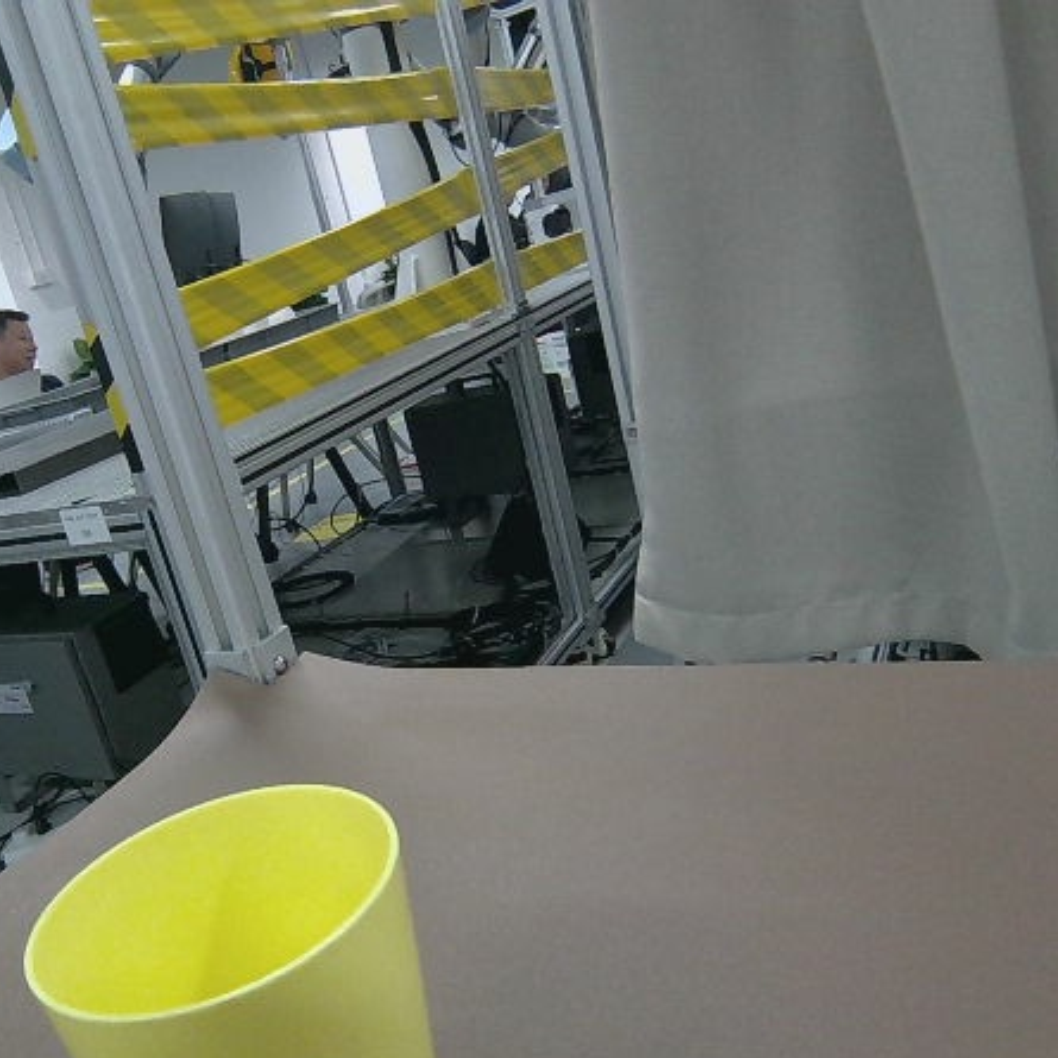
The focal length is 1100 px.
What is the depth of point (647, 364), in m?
0.98
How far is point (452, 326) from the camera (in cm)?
217.9
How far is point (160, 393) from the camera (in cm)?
50.0
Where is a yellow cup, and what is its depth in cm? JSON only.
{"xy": [155, 968], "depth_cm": 25.4}
